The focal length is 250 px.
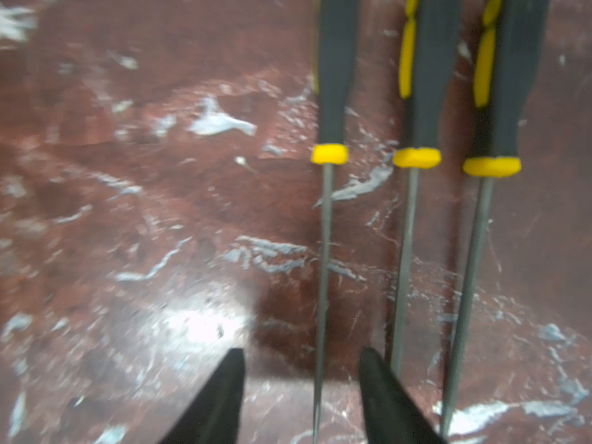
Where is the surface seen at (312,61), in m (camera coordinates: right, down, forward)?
(0.007, -0.058, 0.097)

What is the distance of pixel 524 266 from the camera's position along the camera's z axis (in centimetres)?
10.1

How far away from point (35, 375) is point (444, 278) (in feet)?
0.610

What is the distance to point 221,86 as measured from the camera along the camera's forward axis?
0.099 m

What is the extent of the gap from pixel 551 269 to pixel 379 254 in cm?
7.1

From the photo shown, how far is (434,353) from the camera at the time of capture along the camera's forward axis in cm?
10.6

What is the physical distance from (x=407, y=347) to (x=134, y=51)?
0.159 metres

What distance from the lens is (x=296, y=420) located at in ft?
0.370

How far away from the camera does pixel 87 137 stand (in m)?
0.104

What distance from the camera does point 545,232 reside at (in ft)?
0.325

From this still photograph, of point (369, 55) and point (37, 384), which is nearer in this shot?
point (369, 55)

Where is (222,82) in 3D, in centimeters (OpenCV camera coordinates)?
(-2.9, -5.2, 9.9)

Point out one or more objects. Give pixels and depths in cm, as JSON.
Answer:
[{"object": "laid-out file", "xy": [322, 269], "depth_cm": 10.1}]

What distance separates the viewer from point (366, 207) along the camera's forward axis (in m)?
0.101

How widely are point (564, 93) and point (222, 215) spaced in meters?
0.142

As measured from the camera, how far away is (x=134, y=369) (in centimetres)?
11.4
